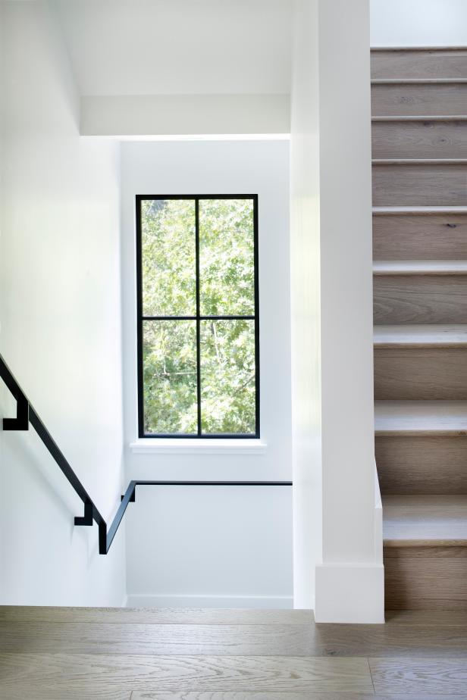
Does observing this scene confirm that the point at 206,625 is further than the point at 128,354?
No

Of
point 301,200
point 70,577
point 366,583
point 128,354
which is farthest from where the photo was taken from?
point 128,354

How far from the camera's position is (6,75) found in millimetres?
1986

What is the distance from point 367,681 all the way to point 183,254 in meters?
3.62

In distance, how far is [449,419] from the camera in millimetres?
1685

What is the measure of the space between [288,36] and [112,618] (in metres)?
2.43

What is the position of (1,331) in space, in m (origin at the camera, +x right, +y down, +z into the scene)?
(-0.76, -0.06, 1.93)

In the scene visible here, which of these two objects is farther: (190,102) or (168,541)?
(168,541)

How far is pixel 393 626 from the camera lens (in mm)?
1333

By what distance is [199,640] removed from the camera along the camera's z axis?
1312mm

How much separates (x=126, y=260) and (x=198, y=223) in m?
0.60

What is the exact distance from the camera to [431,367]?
1886 mm

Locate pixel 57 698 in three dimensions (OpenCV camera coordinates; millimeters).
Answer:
(-334, 660, 1111)

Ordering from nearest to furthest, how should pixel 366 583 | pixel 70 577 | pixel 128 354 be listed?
pixel 366 583 < pixel 70 577 < pixel 128 354

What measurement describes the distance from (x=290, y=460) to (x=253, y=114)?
250 cm

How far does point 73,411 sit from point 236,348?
6.07 feet

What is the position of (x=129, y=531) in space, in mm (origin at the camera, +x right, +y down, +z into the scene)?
(-774, 1348, 4359)

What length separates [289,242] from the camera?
13.9 ft

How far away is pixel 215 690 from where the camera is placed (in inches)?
44.5

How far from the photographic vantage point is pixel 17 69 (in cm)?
209

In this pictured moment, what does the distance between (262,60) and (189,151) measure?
5.36 feet

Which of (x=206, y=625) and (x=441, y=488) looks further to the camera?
(x=441, y=488)

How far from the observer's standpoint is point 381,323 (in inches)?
84.0
